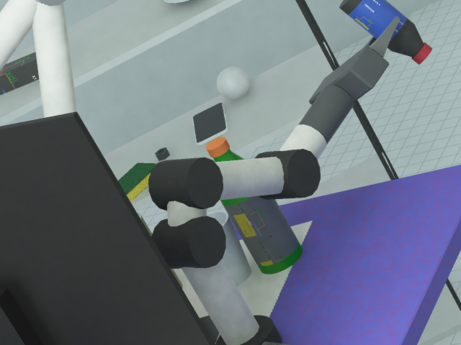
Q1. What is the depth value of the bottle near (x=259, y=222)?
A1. ~2.92m

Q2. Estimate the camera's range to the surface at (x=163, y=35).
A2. ~4.07m

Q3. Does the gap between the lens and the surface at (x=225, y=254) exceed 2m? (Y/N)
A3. Y

